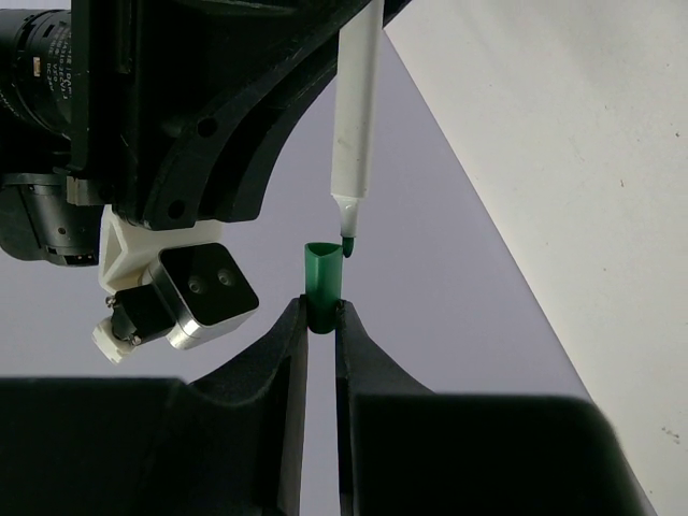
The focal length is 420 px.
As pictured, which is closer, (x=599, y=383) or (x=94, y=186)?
(x=94, y=186)

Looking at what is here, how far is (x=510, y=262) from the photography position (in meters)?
0.68

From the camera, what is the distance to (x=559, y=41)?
13.29 inches

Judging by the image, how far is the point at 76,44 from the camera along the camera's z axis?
0.432 ft

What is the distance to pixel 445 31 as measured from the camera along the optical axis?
1.742 feet

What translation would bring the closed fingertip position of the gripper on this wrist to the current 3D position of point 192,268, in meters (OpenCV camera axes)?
(-0.061, -0.014, 0.039)

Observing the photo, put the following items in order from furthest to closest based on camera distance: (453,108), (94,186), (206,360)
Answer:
(206,360) > (453,108) > (94,186)

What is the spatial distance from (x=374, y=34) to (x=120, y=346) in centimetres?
15.1

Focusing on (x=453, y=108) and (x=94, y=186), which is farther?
(x=453, y=108)

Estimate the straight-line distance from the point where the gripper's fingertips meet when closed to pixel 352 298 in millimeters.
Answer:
556

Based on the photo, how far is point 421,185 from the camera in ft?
2.39

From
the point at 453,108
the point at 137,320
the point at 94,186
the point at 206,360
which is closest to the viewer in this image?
the point at 94,186

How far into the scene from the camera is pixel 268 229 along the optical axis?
0.75 m

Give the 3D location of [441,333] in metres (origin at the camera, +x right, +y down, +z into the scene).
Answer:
(0.158, 0.117, 0.672)

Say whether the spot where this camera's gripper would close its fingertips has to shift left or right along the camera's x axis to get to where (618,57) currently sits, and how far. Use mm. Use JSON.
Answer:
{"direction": "right", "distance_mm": 198}

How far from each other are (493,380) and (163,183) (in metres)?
0.62

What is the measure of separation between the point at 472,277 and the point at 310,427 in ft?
1.16

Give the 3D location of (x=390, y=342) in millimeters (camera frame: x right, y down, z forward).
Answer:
(78, 132, 680)

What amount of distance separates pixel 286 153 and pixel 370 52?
68.1 centimetres

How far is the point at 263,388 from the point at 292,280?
65.2 centimetres

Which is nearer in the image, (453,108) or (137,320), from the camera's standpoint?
(137,320)

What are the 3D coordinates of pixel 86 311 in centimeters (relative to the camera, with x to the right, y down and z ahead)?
(-41.3, 8.2, 67.4)

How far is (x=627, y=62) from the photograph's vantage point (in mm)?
283

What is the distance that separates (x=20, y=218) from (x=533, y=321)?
2.139 feet

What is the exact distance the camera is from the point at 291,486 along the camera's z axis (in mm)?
100

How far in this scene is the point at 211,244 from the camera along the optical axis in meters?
0.20

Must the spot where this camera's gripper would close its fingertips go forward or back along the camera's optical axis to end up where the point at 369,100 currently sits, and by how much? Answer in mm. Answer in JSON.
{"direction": "back", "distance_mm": 27}
